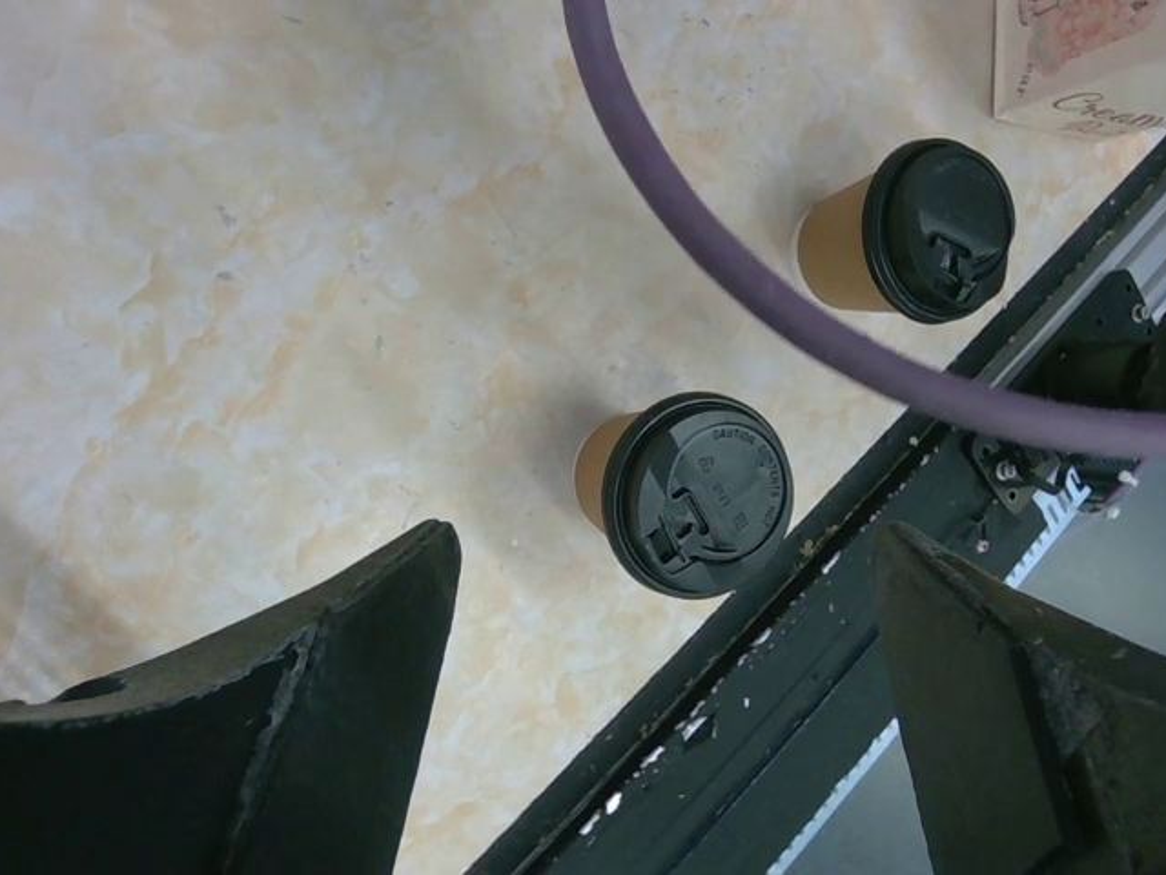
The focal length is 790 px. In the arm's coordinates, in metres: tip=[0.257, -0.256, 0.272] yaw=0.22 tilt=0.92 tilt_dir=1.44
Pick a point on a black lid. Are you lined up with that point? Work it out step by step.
Black lid: at (698, 478)
Where the gripper would land if lowered vertically: (444, 466)
Offset right in the image: about 0.089 m
Offset up in the image: about -0.001 m
Image right, in the arm's axes = (cos(yaw), sin(yaw)) = (cos(0.22), sin(0.22)) = (0.976, 0.218)
Image up, in the arm's axes = (-sin(yaw), cos(yaw)) = (-0.218, 0.976)
Move = offset right * image right + offset up * image up = 0.089 * (0.976, 0.218) + (-0.001) * (-0.218, 0.976) = (0.087, 0.018) m
Target = tip + move = (0.257, -0.256) + (0.087, 0.018) = (0.344, -0.238) m
Distance to move = sqrt(0.087^2 + 0.018^2) = 0.089 m
Lined up (within 0.02 m)? 0.089 >= 0.02, so no
